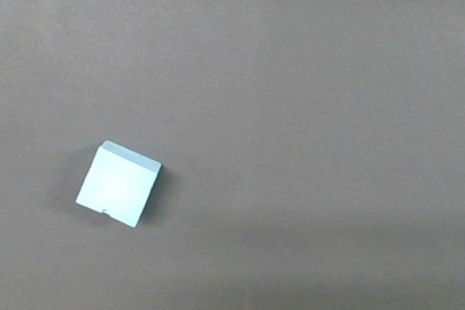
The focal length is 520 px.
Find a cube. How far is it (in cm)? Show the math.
Pixel: (122, 176)
Opposite edges: (90, 170), (148, 195)
Apparent size = √((148 − 90)² + (195 − 170)²) = 63 px
Actual size ≈ 6.0 cm
Distance from the camera = focal length × actual size ÷ apparent size = 520 × 6.0 ÷ 63 = 49.5 cm
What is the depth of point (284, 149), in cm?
53.5
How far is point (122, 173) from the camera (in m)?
0.488
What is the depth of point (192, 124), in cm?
53.2
